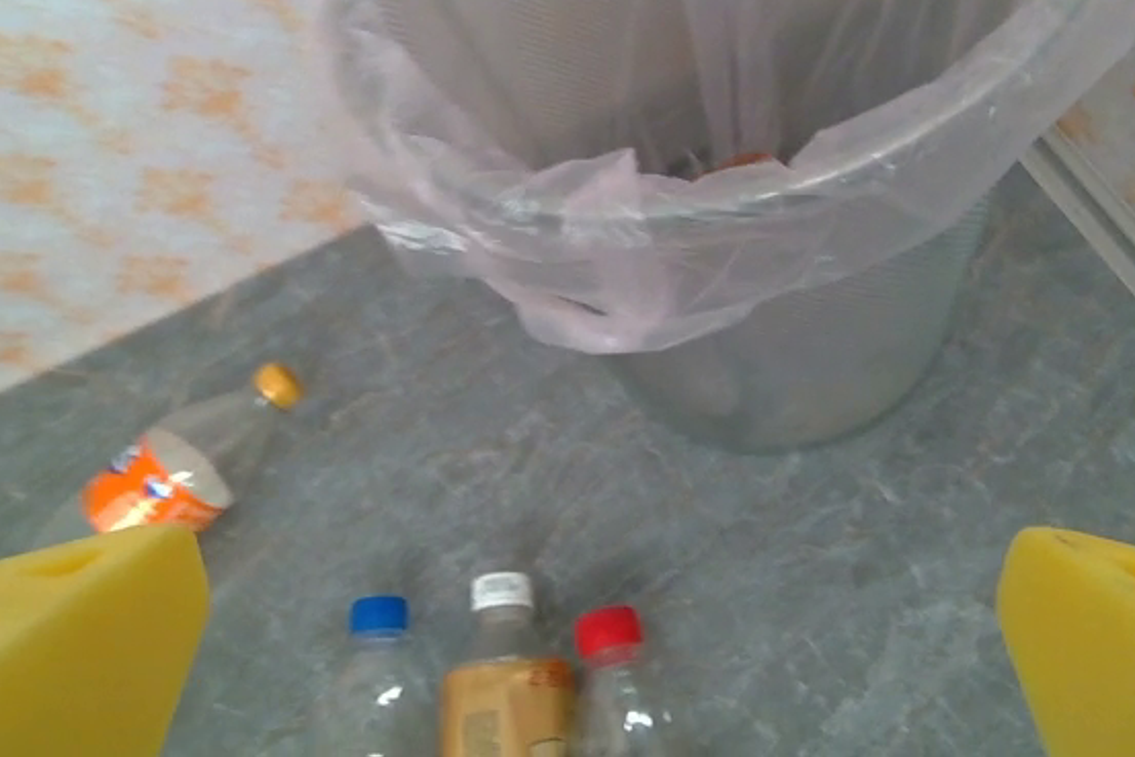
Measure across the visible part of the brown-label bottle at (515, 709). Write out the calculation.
Actual span ≈ 6.0 cm
Edge pixels: (442, 709), (573, 709)
Span in the image = 573 - 442 = 131 px
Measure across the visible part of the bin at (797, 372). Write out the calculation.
Actual span ≈ 21.4 cm
Edge pixels: (329, 112), (1062, 112)
Span in the image = 1062 - 329 = 733 px
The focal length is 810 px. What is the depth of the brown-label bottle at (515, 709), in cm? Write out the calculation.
Distance = focal length * actual span / span in the image = 810 * 6.0 / 131 = 37.1 cm
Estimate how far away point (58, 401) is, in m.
0.622
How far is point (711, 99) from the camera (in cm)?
49.4
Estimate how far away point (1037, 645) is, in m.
0.087
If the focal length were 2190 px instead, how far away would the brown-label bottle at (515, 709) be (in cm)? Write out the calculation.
Distance = focal length * actual span / span in the image = 2190 * 6.0 / 131 = 100.3 cm
